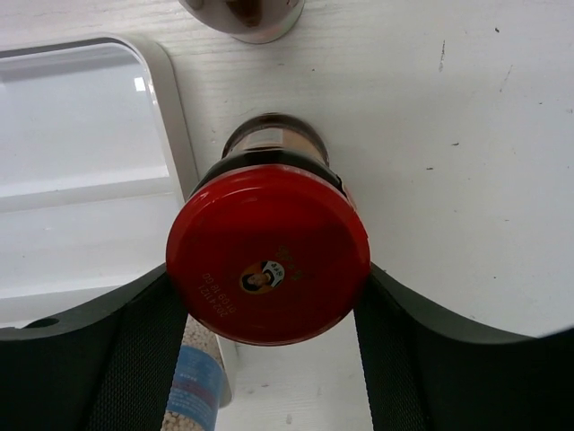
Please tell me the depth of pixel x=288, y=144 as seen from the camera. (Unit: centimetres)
15.4 centimetres
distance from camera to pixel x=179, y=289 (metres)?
0.115 metres
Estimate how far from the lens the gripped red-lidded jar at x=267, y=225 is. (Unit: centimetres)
10.4 centimetres
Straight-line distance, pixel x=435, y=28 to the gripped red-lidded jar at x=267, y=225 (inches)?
6.9 inches
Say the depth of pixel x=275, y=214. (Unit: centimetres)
10.3 centimetres
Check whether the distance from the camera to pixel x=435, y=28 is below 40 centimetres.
yep
